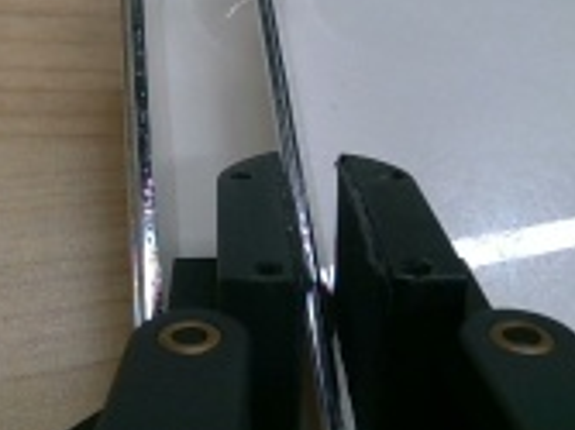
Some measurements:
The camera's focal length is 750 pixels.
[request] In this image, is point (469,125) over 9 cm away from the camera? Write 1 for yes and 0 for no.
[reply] 1
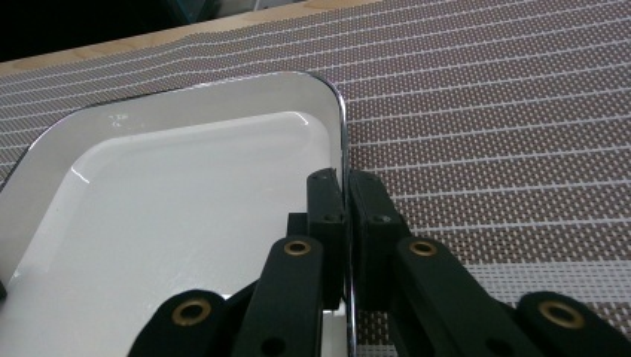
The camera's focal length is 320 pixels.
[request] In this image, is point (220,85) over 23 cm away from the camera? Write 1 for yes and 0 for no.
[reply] 0
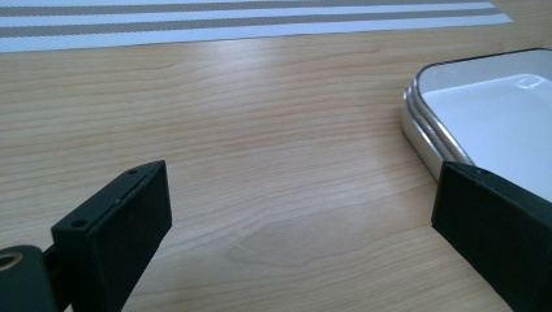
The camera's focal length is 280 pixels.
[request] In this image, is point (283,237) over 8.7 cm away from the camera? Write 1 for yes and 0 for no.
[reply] 1
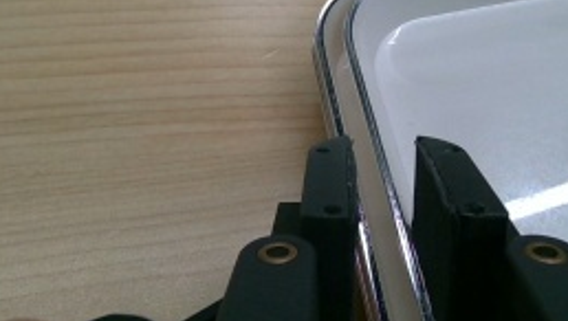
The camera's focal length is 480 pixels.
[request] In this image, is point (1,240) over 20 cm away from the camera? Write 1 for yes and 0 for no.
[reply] 0
